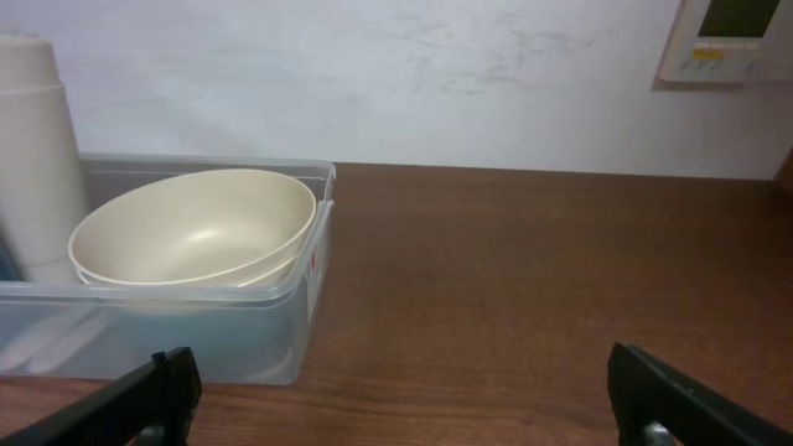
Prompt: How big is the gap between the gripper tips and the container at column 81, row 332?
Response: 0.245 m

